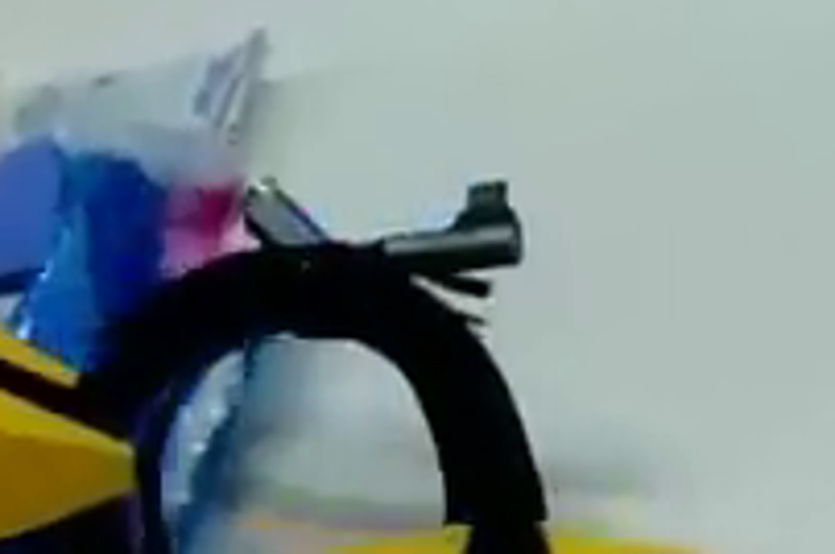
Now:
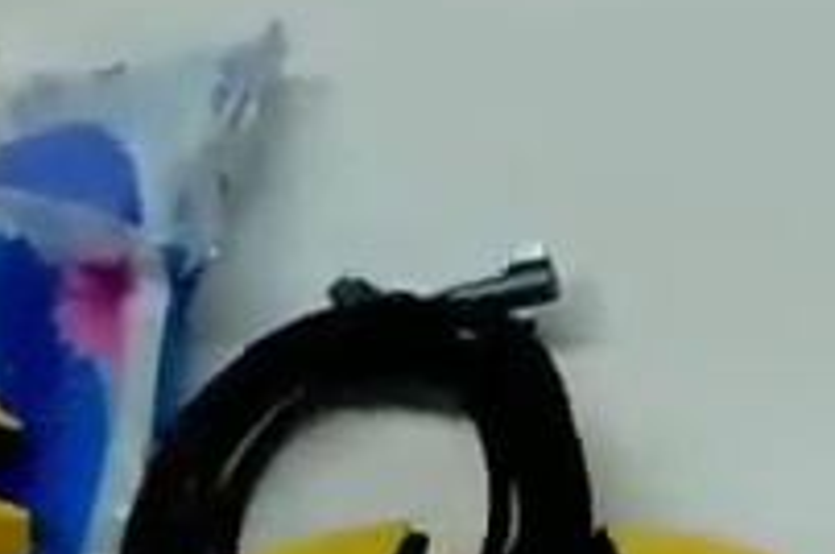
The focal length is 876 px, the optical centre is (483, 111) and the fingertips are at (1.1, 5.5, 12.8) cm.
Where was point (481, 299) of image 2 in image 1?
[431, 254]
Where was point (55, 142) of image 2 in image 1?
[53, 147]
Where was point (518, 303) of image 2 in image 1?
[475, 264]
